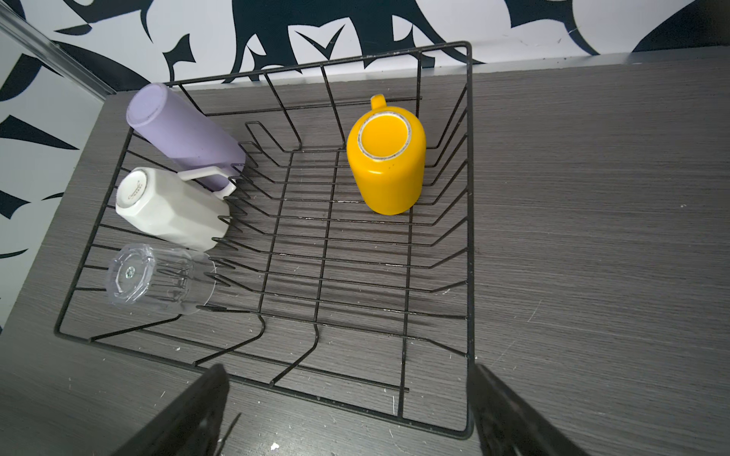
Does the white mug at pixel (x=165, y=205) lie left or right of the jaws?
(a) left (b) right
(a)
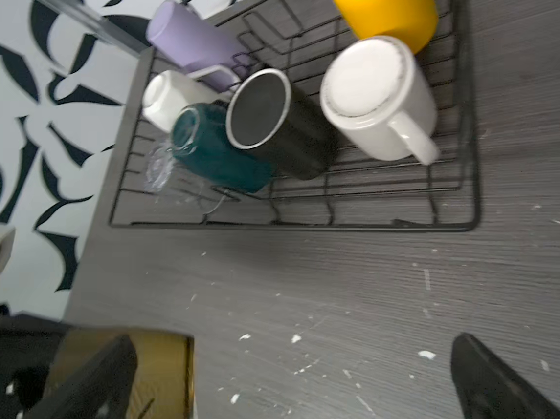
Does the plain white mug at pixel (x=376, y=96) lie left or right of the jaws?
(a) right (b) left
(a)
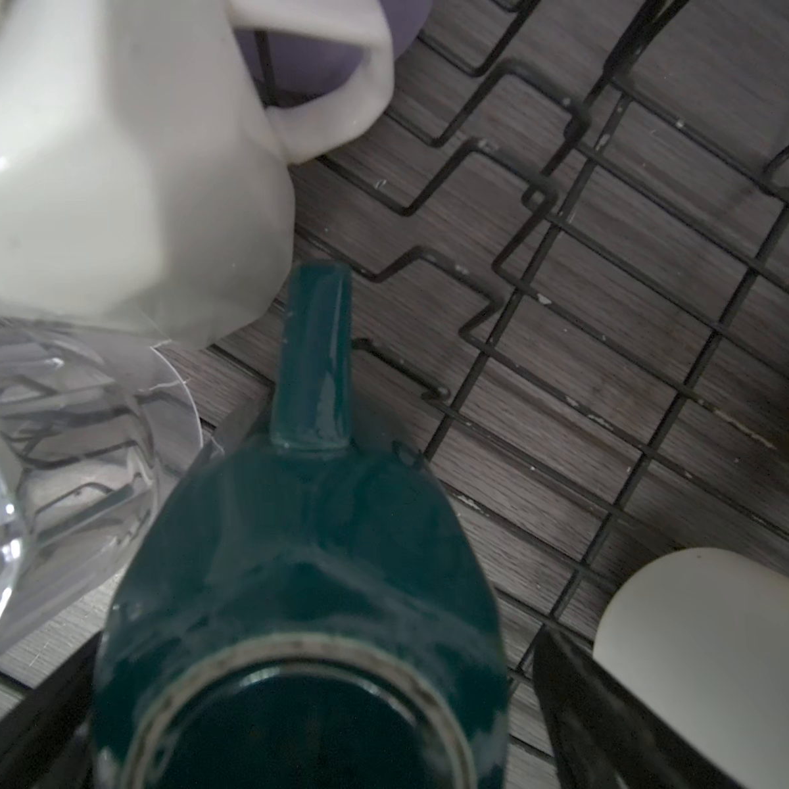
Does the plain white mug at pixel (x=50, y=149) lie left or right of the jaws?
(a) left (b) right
(a)
